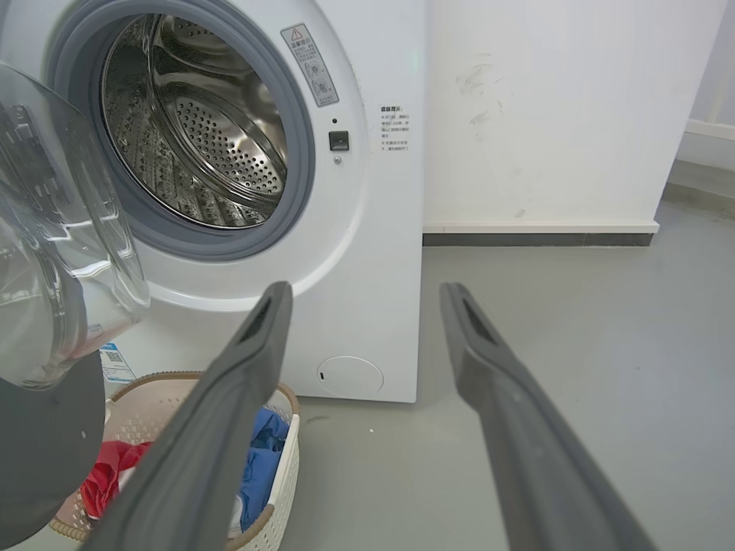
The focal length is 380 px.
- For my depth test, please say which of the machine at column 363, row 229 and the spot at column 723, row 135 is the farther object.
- the spot at column 723, row 135
